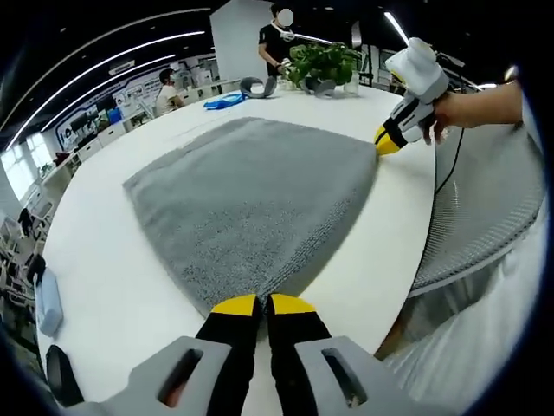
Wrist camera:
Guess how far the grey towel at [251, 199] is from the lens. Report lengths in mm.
187 mm
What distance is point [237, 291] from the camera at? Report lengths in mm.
115 mm
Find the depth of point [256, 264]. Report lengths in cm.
13.1 cm
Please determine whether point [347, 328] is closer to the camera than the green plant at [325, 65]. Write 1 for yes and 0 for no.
1
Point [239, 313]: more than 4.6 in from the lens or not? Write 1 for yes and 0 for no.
0
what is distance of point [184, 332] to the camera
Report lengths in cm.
10.6 cm
